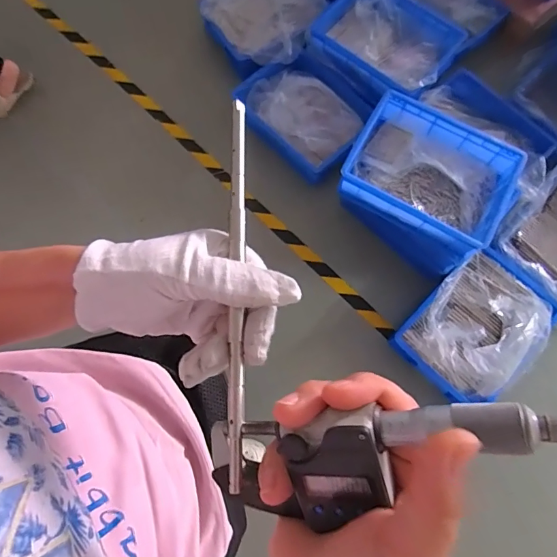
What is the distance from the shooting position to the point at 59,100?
1.42m

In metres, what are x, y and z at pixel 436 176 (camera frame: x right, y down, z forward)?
(0.417, -0.268, 1.109)

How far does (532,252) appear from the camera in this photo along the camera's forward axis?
3.923 ft

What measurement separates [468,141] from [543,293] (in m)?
0.46

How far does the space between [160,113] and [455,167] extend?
959mm

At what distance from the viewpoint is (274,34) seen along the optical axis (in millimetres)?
1372

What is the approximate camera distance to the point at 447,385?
112.8 cm

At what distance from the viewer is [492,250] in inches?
46.68

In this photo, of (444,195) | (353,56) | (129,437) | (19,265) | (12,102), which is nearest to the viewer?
(19,265)

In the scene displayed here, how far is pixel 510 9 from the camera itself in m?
1.33

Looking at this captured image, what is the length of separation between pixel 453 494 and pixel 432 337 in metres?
1.03

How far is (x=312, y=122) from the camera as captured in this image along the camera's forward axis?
130.0 centimetres

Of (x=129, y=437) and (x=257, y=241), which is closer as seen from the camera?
(x=129, y=437)

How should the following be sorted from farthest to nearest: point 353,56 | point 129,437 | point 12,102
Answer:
1. point 12,102
2. point 353,56
3. point 129,437

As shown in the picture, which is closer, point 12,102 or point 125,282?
point 125,282

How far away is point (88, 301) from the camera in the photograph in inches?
9.07

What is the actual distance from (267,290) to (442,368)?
3.303 ft

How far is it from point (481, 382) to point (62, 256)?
3.544ft

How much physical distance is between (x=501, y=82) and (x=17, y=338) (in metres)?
1.64

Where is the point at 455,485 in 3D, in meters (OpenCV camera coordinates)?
(0.061, 0.072, 0.145)

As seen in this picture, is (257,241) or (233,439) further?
(257,241)

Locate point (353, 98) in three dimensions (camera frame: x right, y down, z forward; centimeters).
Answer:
(23.6, -57.0, 133.4)

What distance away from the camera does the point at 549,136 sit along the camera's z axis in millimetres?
1244
